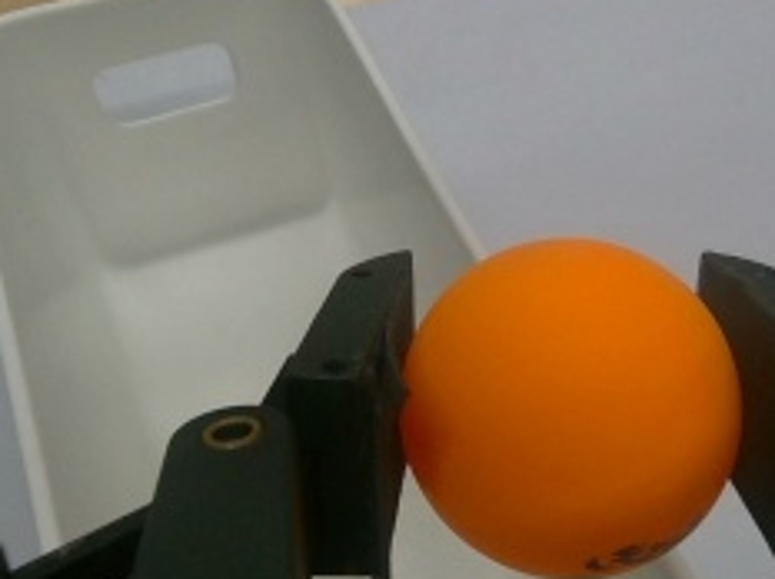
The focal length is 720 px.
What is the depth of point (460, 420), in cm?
8.3
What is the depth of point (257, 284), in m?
0.26
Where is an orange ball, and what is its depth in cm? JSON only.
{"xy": [573, 417], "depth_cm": 8.0}
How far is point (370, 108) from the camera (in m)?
0.20
